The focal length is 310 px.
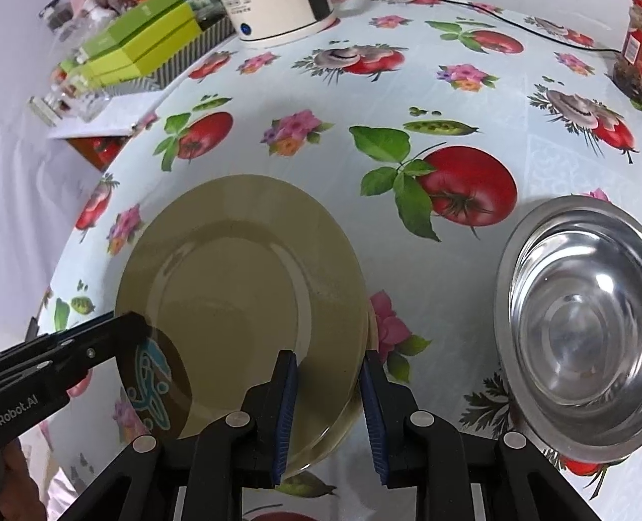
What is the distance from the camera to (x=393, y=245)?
0.18m

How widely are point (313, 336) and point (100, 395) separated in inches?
7.98

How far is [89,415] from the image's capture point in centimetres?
18.2

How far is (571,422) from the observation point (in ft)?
0.35

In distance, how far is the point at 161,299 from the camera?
15.7 centimetres

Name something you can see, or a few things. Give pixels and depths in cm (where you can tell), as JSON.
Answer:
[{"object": "olive-green plate", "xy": [244, 290], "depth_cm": 14.5}, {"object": "steel bowl", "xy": [591, 340]}]

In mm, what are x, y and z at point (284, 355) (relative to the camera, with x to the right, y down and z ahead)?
(-14, 35, 112)

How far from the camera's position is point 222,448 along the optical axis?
0.06m

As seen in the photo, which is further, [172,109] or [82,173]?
[82,173]

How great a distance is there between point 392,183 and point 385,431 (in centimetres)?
15.8

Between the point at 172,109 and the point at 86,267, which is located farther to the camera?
the point at 172,109

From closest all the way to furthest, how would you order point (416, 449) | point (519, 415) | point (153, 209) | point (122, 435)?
point (416, 449) < point (519, 415) < point (122, 435) < point (153, 209)

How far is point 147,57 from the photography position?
1.188 ft

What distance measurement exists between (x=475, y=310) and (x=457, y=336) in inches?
0.69

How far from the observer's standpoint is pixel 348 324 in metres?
0.12

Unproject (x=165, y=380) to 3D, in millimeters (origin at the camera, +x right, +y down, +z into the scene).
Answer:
(-84, 63, 142)

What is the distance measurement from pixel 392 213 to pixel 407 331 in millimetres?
73

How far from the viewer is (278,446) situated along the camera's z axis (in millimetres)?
71
